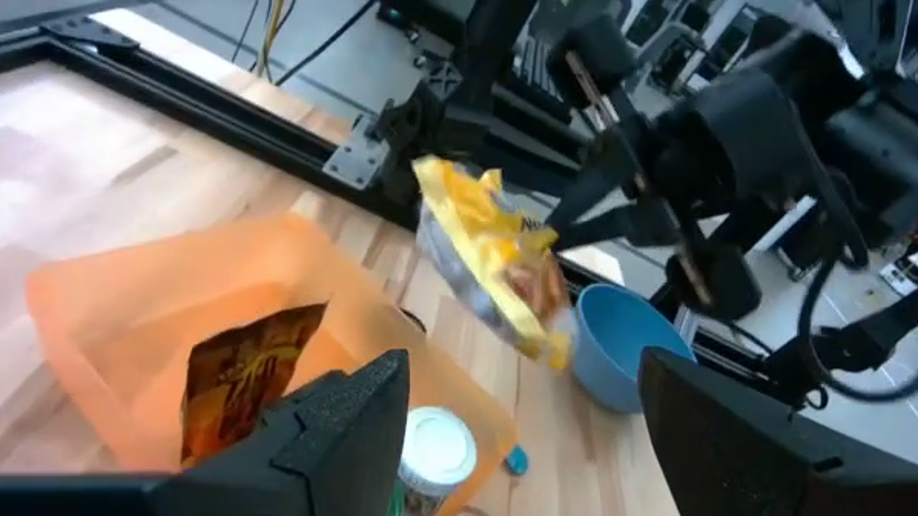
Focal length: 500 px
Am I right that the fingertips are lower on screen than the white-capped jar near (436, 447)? no
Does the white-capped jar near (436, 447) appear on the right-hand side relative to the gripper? no
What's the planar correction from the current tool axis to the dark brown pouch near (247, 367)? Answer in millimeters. left 131 millimeters; down 74 millimeters
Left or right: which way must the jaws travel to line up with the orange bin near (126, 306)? left
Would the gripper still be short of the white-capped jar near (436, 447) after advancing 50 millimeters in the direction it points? yes
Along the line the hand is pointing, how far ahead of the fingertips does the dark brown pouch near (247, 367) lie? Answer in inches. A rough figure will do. 5 inches
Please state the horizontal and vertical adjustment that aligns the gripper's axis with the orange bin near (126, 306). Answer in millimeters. left 256 millimeters; down 77 millimeters
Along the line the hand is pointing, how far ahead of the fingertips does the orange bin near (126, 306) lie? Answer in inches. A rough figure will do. 8 inches
